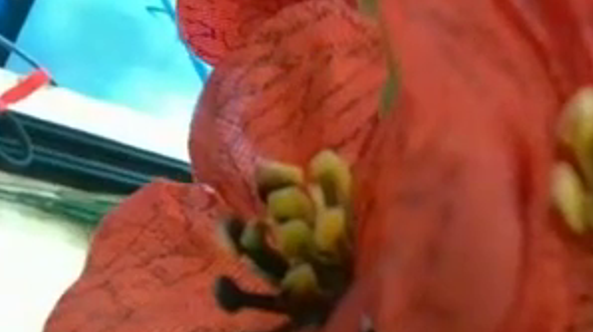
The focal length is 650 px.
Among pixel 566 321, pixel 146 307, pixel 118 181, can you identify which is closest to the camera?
pixel 566 321

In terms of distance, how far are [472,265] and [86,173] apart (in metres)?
0.591

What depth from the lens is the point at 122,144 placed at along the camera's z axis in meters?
0.691

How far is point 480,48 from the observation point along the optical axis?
6.0 cm

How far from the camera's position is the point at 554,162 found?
0.057m

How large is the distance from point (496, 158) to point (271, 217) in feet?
0.093

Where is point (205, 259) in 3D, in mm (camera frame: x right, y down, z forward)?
(-10, 11, 79)

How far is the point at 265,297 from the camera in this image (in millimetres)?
73

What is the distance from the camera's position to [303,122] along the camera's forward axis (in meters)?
0.077

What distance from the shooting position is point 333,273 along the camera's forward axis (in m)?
0.069

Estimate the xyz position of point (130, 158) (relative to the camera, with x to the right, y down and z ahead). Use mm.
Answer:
(-159, -6, 674)

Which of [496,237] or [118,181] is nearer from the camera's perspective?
[496,237]

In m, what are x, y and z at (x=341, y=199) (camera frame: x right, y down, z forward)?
(0.005, 0.004, 0.070)

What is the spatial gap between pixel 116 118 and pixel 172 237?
0.700 m

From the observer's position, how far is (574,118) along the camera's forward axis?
5.7 cm

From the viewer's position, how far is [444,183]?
5.8 cm

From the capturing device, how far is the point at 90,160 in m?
0.634

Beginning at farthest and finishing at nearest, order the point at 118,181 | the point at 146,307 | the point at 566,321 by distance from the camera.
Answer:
the point at 118,181 → the point at 146,307 → the point at 566,321

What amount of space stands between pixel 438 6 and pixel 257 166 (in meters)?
0.029

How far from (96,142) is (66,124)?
0.125 ft

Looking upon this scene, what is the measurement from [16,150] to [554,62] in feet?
1.900

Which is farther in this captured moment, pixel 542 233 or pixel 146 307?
pixel 146 307
